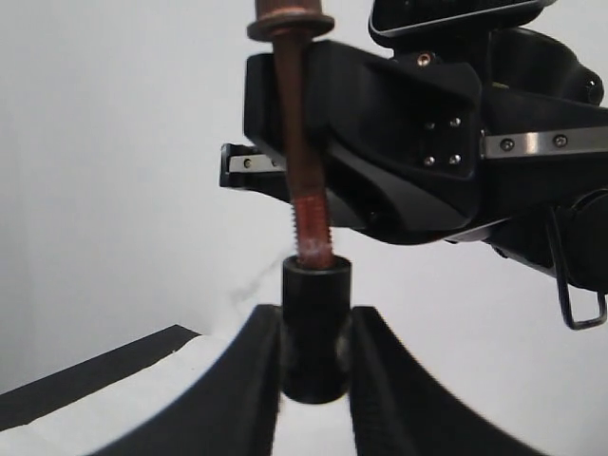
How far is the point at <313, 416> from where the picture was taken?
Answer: 709 mm
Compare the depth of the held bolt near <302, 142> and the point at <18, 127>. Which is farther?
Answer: the point at <18, 127>
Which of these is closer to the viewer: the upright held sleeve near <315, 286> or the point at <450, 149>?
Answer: the upright held sleeve near <315, 286>
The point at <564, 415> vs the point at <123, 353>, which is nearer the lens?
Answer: the point at <564, 415>
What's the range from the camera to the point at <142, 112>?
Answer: 840 mm
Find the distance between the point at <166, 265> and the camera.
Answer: 879 mm
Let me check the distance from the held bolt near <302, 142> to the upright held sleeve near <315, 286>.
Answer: 33 mm
